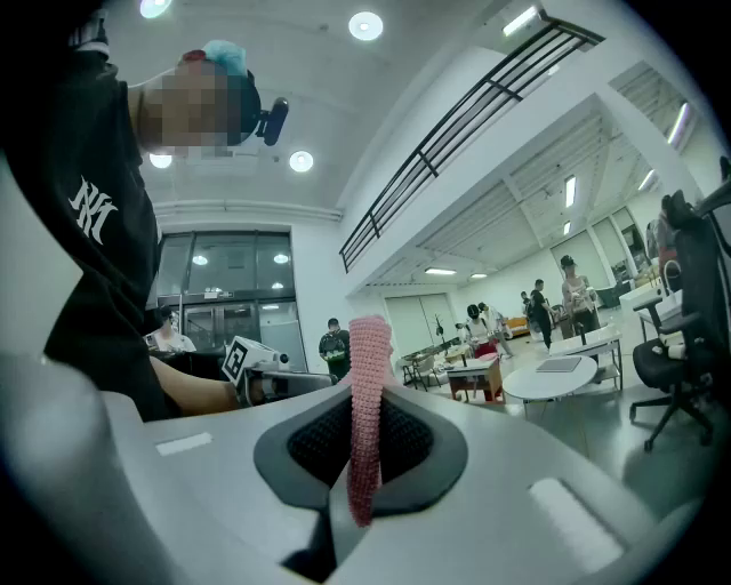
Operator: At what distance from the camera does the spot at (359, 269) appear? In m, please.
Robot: Approx. 3.696 meters.
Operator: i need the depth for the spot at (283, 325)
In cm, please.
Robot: Approx. 361.2 centimeters.
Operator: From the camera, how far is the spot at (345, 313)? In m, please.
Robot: Approx. 4.180 meters.
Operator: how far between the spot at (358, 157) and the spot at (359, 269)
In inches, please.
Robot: Approx. 103.8 inches.
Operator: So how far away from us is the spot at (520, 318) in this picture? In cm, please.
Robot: Approx. 473.2 centimeters.
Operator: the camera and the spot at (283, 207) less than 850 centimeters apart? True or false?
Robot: True.
